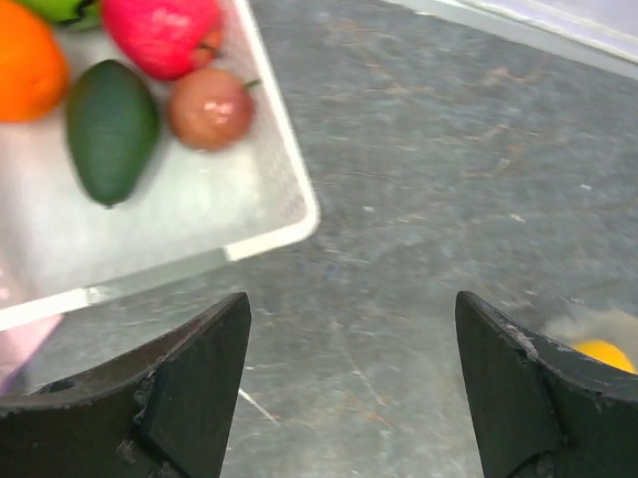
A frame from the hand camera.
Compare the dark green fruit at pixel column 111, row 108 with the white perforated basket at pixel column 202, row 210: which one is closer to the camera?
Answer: Closer: the dark green fruit
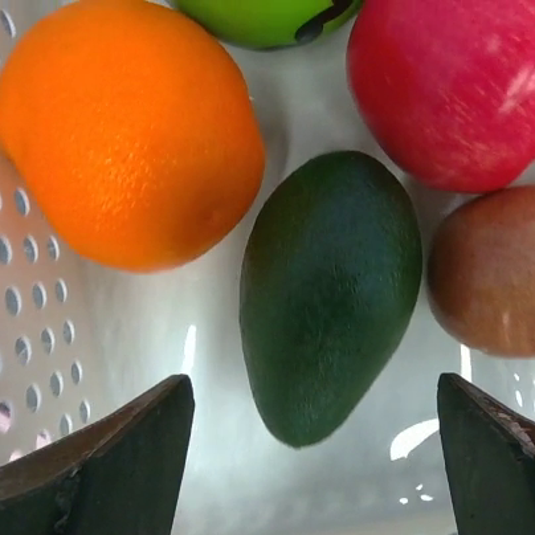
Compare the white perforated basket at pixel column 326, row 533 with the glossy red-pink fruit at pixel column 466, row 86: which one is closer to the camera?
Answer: Closer: the glossy red-pink fruit
